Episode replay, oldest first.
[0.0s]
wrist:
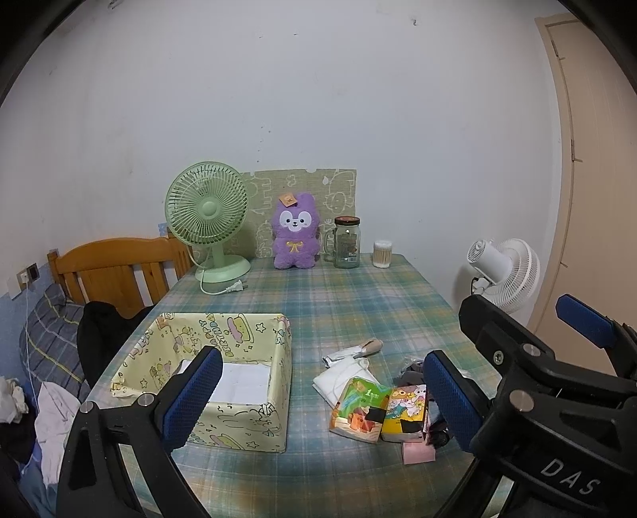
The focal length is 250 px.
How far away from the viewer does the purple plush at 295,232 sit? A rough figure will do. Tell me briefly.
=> Looks like 0.68 meters.
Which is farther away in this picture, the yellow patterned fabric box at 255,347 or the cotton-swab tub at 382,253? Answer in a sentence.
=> The farther one is the cotton-swab tub.
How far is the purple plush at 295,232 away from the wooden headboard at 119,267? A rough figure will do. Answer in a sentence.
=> I'd say 0.75 meters.
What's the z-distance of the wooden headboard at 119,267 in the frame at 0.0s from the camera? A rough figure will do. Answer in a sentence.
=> The wooden headboard at 119,267 in the frame at 0.0s sits about 0.74 meters away.
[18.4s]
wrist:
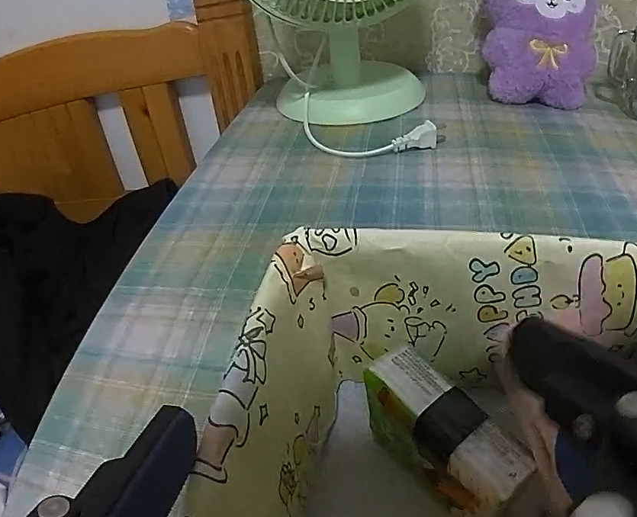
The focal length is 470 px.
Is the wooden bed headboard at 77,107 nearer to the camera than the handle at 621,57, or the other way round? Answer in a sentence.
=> The handle is nearer the lens.
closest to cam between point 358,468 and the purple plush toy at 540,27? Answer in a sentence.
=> That would be point 358,468.
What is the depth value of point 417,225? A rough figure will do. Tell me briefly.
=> Approximately 0.34 meters.
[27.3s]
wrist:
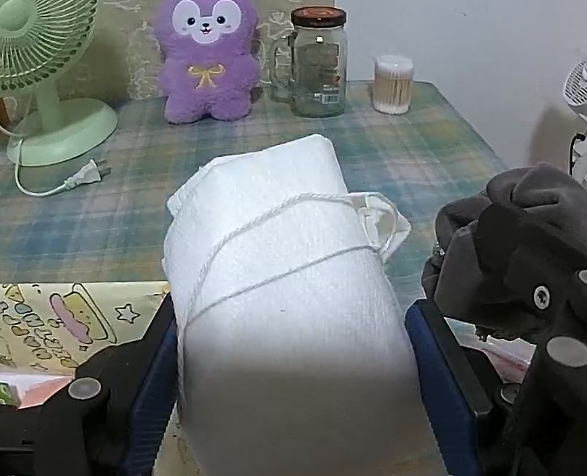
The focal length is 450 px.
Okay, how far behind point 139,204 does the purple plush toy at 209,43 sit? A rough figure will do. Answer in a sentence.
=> I'd say 0.07 meters.
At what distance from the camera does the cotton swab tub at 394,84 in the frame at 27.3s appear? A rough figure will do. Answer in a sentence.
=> The cotton swab tub at 394,84 in the frame at 27.3s sits about 0.57 meters away.
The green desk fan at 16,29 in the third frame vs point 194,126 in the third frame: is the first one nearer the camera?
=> yes
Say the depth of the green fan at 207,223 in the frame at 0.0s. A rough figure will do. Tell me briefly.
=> Looks like 0.53 meters.
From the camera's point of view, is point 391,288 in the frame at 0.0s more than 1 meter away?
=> no
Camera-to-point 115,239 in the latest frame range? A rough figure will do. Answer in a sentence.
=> That's 0.41 meters.
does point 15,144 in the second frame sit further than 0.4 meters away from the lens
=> yes
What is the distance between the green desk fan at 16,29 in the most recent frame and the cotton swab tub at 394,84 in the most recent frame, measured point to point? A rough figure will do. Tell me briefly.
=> approx 0.48 meters
